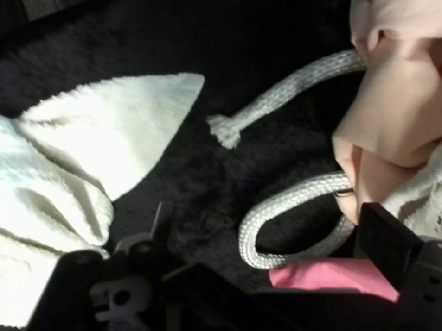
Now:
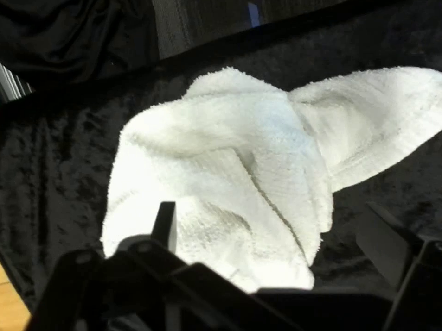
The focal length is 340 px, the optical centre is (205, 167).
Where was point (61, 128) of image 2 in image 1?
out of view
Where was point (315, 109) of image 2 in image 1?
[51, 128]
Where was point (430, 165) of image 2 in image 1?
[195, 159]
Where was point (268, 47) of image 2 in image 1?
out of view
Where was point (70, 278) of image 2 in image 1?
on the gripper
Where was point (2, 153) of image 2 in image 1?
out of view
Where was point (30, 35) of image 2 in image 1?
out of view
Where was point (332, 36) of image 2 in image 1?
[52, 49]
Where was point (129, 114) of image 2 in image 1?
out of view
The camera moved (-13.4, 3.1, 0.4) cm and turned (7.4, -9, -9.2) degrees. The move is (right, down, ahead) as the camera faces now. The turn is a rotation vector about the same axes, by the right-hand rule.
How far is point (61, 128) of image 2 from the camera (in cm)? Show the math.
Same point in image 1: out of view, so can't triangulate
Estimated depth ≈ 27.7 cm
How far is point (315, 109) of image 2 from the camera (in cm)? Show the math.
Same point in image 1: (51, 128)
Lens distortion: small
Corrected for the turn = (51, 128) rotated by (-7.4, 9, 9.2) degrees = (117, 154)
Parallax in x = 117 - 315 = -198 px
Pixels from centre = 117 - 205 = -88 px
Depth = (focal length * move right - pixels from centre * move ahead) / parallax = (340 * (-13.4) - (-88) * 0.4) / (-198) = (-4556 - (-35.2)) / (-198) = -4520.8 / (-198) = 22.8 cm
